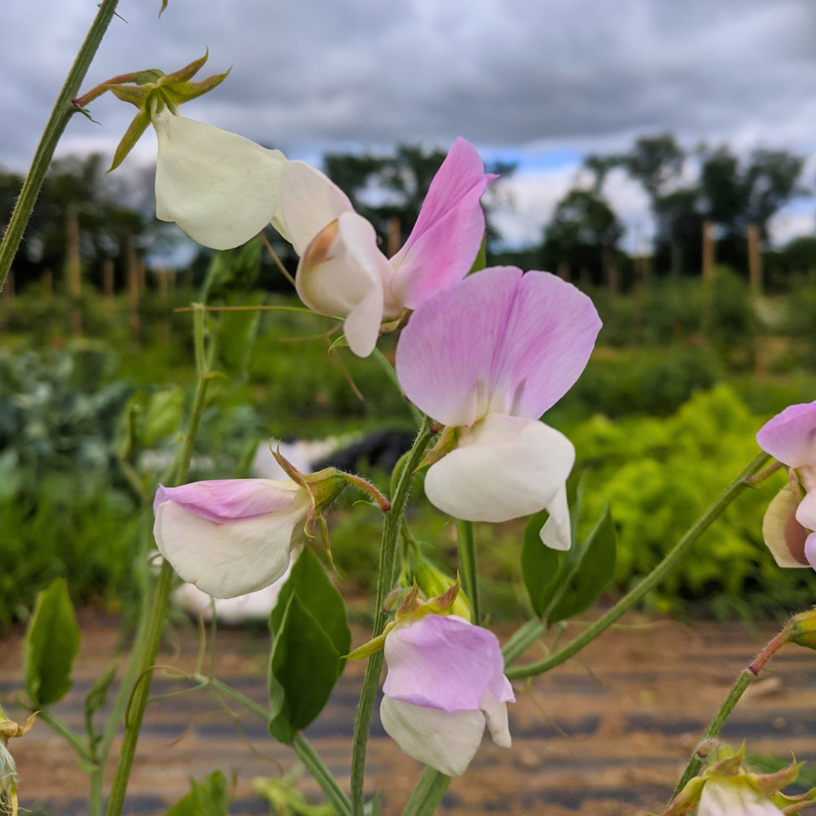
Question: i need the depth for the leaf pair @ (305,647)
(Unit: cm)
Answer: 16.3 centimeters

Question: Tell me which of point (311,697) and point (773,435) is more distant from the lens.
Answer: Point (311,697)

Question: How far does the leaf pair @ (305,647) sit from point (311,697), in cm?
Answer: 0.9 centimeters

Question: What is the true 3D distance from point (401,631) to point (773,435), in cm?
Answer: 5.2 centimeters

Question: What depth does the camera see point (461,239) at, in cm?
Answer: 12.9 centimeters

Question: I'd like the distance from the camera to point (401,631). (Unit: cm)
Answer: 13.2 centimeters

